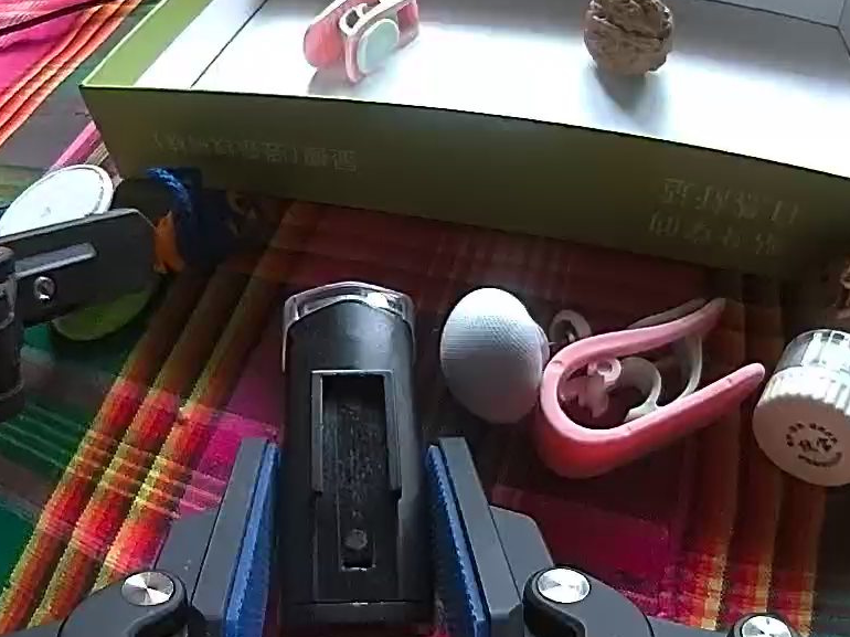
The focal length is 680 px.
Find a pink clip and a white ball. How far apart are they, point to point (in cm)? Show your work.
Pink clip: pixel (371, 23), depth ≈ 20.7 cm
White ball: pixel (493, 347), depth ≈ 12.2 cm
Difference in the image plane ≈ 9.8 cm
Depth difference = 20.7 - 12.2 = 8.5 cm
Distance = √(difference in the image plane² + depth difference²) = √(9.8² + 8.5²) = 13.0 cm
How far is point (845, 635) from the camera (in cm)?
9.0
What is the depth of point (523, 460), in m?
0.13
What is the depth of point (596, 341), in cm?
12.2
